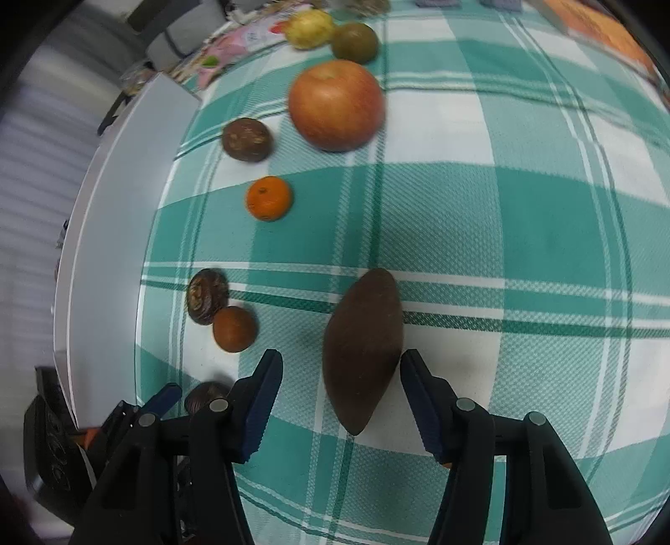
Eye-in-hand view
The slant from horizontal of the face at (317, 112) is 43°.
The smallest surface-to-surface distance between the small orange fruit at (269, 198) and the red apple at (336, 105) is 33 mm.
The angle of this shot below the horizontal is 64°.
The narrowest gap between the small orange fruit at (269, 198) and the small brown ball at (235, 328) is 61 mm.
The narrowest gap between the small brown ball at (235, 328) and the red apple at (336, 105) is 116 mm.
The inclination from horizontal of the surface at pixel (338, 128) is 67°.
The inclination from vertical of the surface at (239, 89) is 90°.
